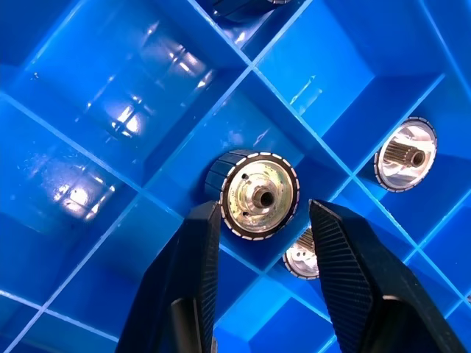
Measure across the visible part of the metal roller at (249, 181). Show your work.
True size ≈ 4.0 cm
Opposite edges: (230, 152), (280, 228)
Size in the image = √((280 − 230)² + (228 − 152)²) = 91 px
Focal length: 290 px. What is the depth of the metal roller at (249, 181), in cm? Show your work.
Distance from the camera = focal length × true size / size in the image = 290 × 4.0 / 91 = 12.7 cm
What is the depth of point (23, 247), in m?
0.114
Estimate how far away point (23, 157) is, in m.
0.117
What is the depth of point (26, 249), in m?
0.114
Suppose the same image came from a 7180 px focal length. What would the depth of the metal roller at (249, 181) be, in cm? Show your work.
Distance from the camera = focal length × true size / size in the image = 7180 × 4.0 / 91 = 315.6 cm
